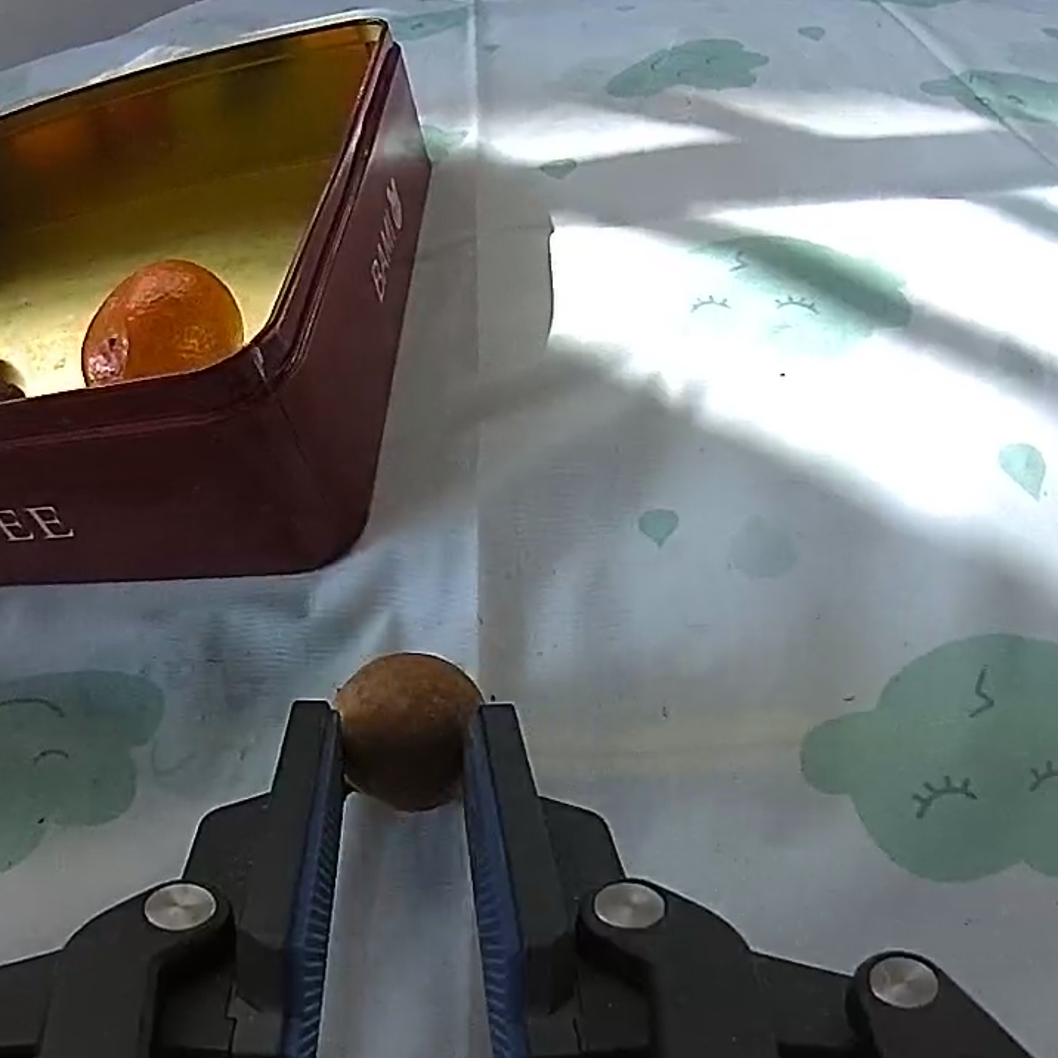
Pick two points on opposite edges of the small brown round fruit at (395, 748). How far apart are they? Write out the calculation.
Real span ≈ 2.2 cm
Edges: (383, 803), (417, 653)
Span in pixels = √((417 - 383)² + (803 - 653)²) = 154 px
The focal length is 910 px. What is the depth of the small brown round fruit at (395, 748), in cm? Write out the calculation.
Distance from the camera = focal length × real span / span in pixels = 910 × 2.2 / 154 = 13.0 cm
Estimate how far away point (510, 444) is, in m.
0.19
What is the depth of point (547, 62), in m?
0.32
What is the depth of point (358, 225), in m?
0.19
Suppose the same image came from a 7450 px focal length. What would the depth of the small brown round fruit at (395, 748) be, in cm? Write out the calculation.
Distance from the camera = focal length × real span / span in pixels = 7450 × 2.2 / 154 = 106.4 cm
